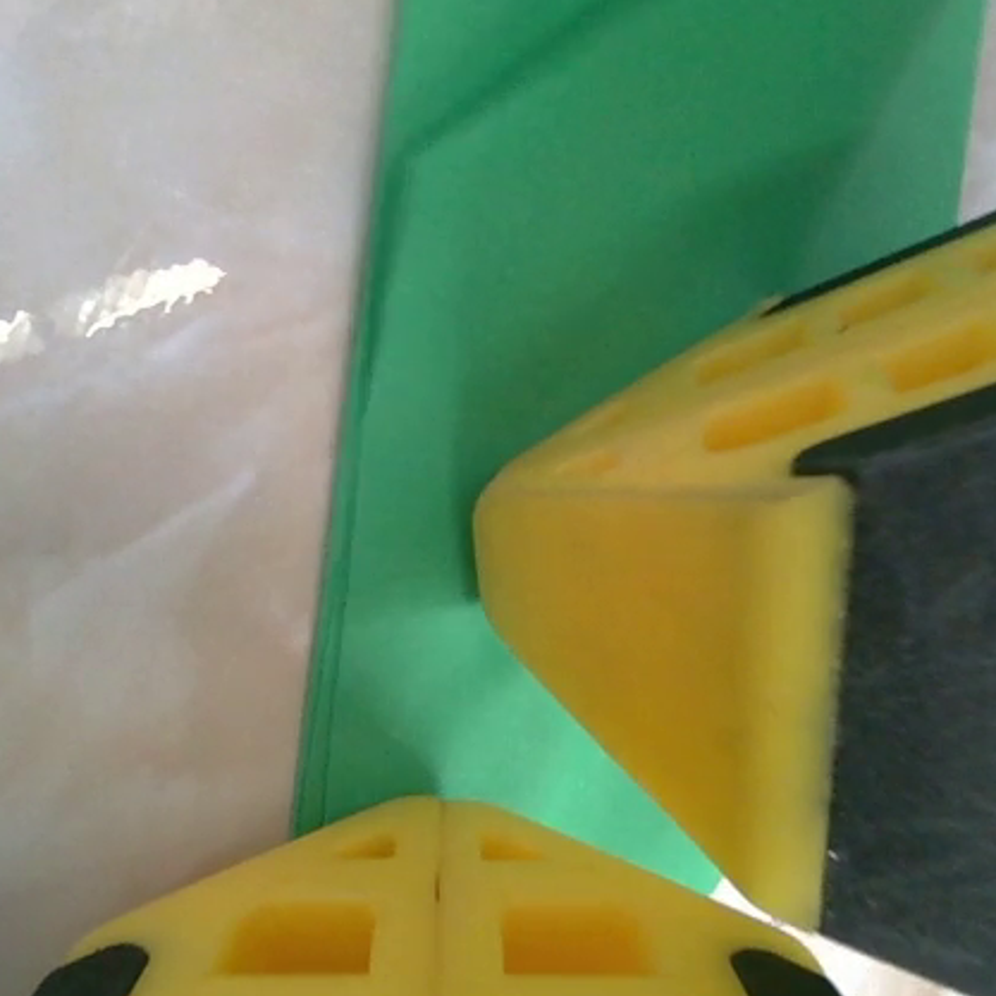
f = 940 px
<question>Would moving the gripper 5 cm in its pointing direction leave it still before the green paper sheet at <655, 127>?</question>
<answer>no</answer>
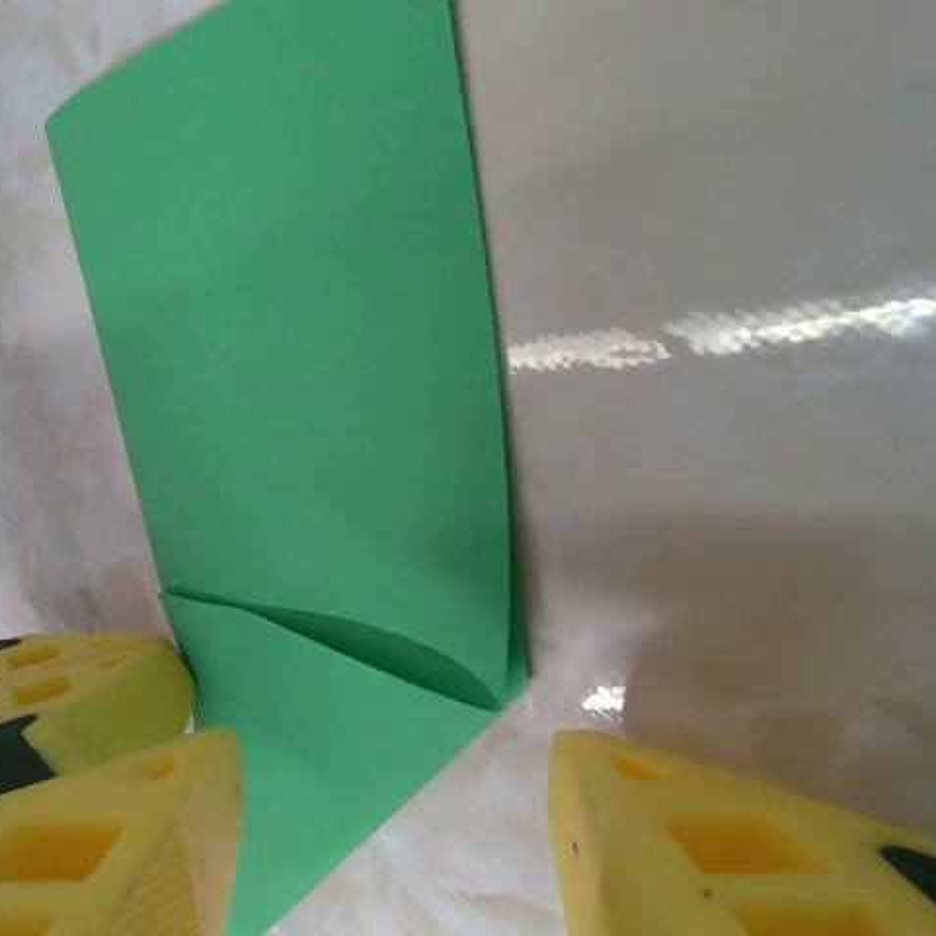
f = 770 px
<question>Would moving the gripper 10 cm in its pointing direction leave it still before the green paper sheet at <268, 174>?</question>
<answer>no</answer>
